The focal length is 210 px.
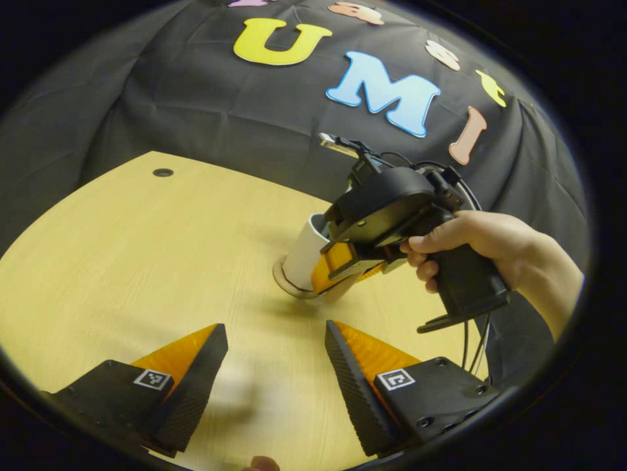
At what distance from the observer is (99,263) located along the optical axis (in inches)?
7.13

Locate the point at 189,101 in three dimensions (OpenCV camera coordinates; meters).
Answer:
(-0.403, -0.551, 0.495)

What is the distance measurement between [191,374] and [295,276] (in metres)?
0.244

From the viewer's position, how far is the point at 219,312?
0.784 feet

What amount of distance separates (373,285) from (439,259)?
26.7 centimetres

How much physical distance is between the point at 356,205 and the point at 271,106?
628mm

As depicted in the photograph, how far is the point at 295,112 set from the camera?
1.871ft

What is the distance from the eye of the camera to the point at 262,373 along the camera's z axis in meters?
0.197

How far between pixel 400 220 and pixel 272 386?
24.9 centimetres

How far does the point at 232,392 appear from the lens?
0.518 feet

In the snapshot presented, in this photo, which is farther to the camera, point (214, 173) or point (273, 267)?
point (214, 173)

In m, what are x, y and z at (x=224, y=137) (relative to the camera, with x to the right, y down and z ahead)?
(-0.289, -0.390, 0.596)

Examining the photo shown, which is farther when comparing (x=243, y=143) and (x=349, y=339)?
(x=243, y=143)

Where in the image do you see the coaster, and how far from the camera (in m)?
(287, 288), 0.317 m

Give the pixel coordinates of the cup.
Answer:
(305, 253)

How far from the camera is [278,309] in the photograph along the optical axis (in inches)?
11.37

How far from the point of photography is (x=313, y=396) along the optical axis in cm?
19.4

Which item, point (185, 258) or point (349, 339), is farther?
point (185, 258)

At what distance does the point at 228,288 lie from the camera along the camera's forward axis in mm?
276
